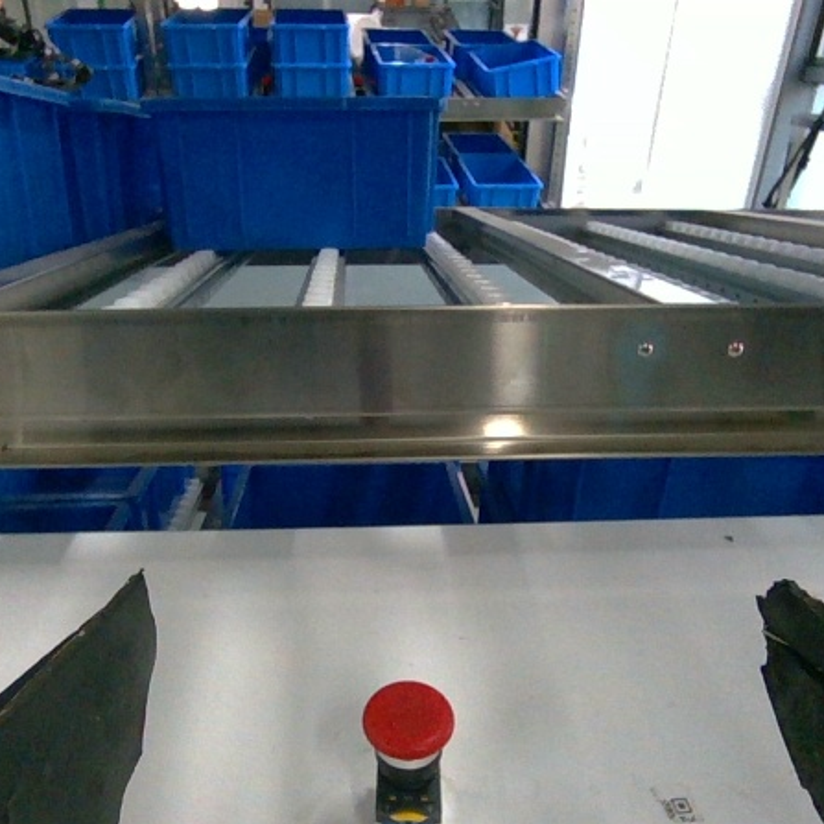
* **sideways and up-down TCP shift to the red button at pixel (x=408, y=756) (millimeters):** left 1 / down 176
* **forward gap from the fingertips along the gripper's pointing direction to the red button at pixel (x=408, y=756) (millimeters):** 117
